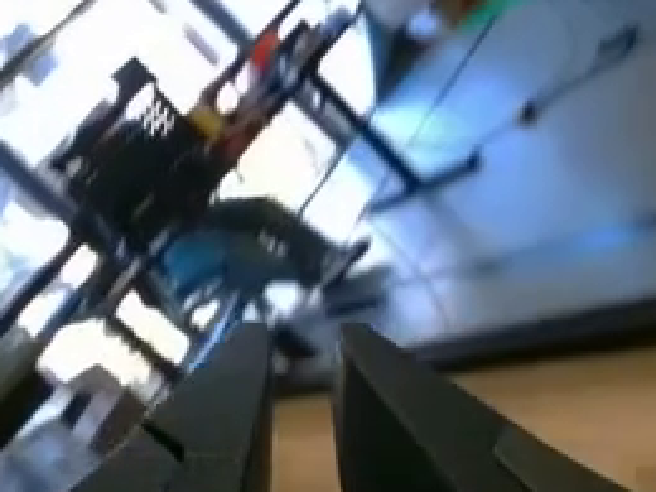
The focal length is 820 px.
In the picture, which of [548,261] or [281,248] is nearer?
[548,261]

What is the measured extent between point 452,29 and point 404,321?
2.016m

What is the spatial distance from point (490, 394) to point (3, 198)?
3.628 meters

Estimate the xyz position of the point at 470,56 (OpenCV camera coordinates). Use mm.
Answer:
(715, -969, 4268)

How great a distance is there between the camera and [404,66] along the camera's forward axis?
4.226 meters

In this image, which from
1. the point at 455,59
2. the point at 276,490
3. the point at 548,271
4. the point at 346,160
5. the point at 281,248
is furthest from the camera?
the point at 455,59

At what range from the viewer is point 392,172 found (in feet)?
12.813

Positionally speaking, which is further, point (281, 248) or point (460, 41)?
point (460, 41)

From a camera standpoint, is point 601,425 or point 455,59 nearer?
point 601,425

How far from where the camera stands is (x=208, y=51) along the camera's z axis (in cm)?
445.4

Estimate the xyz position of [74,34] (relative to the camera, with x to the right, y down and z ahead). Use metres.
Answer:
(-1.315, -1.099, 4.090)

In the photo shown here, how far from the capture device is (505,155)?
3.433 metres

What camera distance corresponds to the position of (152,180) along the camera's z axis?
2.700m

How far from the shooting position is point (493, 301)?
8.653ft

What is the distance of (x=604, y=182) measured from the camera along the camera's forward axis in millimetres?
2672

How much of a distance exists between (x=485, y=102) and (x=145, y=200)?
6.098 feet

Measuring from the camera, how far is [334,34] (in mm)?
3391

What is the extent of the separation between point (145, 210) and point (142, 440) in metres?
2.681

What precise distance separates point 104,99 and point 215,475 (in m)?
2.755

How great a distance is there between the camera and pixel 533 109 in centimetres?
353.8

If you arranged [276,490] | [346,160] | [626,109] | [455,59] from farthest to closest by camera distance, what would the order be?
[455,59] > [346,160] > [626,109] > [276,490]

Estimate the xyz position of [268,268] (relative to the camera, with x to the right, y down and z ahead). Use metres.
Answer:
(-0.264, 0.096, 3.556)

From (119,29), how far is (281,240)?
1.607 m
